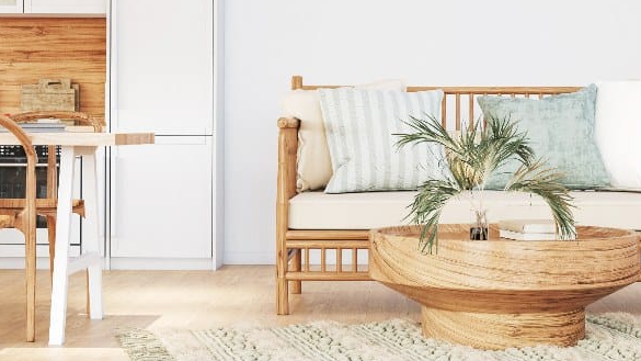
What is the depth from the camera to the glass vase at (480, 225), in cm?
293.9
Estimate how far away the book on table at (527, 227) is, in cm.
291.0
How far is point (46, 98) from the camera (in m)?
5.172
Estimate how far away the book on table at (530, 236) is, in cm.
288.9
